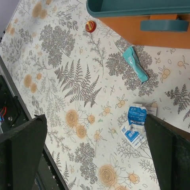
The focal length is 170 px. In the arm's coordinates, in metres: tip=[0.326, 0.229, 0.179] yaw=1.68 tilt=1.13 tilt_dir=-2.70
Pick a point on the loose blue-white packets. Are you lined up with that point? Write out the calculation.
Loose blue-white packets: pixel (136, 113)
Where the gripper would land if lowered straight down: (155, 119)
Gap right in the picture ≈ -0.028 m
Gap up in the picture ≈ 0.010 m
Picture right, in the arm's axes = (cos(yaw), sin(yaw)) = (cos(1.68), sin(1.68)) = (-0.109, 0.994)
Picture up, in the arm's axes = (-sin(yaw), cos(yaw)) = (-0.994, -0.109)
Move = gap right × picture right + gap up × picture up = -0.028 × (-0.109, 0.994) + 0.010 × (-0.994, -0.109) = (-0.007, -0.029) m
New position = tip + move = (0.326, 0.229) + (-0.007, -0.029) = (0.319, 0.200) m
Length of the move = √((-0.007)² + (-0.029)²) = 0.030 m
Lined up (within 0.02 m)? 0.030 ≥ 0.02, so no
